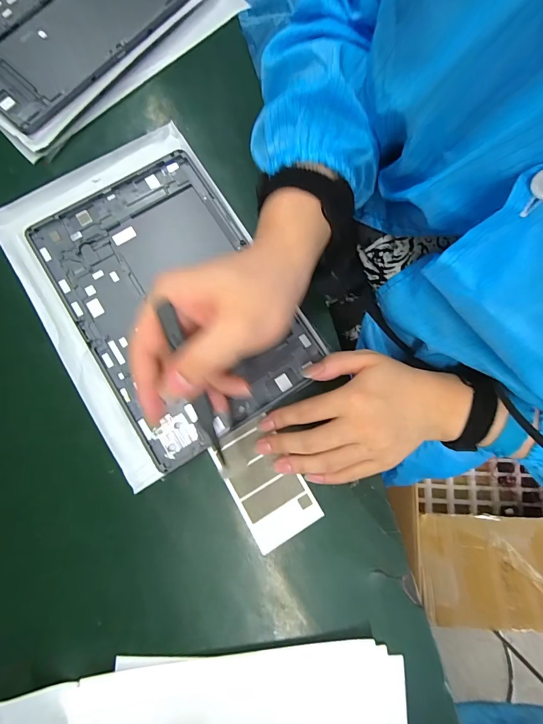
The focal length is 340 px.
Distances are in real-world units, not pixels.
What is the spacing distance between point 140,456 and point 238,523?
0.319 feet

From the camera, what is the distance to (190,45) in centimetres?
36.3

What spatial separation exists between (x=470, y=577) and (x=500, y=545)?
0.095m

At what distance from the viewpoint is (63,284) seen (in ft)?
1.018

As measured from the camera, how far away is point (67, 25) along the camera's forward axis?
36.8cm

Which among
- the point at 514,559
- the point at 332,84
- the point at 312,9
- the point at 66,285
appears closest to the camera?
the point at 332,84

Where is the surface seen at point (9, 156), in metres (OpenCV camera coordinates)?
(-0.258, -0.203, 0.338)

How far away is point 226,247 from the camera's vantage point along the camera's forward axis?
0.316 metres

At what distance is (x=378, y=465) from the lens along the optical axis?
0.890ft

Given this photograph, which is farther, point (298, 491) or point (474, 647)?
point (474, 647)

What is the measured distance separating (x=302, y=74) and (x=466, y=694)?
1.332 meters

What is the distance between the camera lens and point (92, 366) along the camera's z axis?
0.975ft

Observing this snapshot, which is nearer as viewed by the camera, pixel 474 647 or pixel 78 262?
pixel 78 262

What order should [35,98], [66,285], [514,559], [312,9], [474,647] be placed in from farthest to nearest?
[474,647], [514,559], [35,98], [66,285], [312,9]

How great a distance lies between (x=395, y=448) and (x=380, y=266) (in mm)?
157

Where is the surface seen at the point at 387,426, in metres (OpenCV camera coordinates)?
(0.088, 0.049, 0.260)

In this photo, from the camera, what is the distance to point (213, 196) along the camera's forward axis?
32.7 centimetres

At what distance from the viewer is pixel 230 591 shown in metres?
0.273

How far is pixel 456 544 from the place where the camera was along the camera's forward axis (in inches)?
27.86

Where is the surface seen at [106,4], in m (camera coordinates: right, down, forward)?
(-0.180, -0.388, 0.373)

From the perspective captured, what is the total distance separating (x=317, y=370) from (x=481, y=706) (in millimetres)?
695

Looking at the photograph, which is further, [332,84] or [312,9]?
[312,9]

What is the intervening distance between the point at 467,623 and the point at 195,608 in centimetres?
65.0
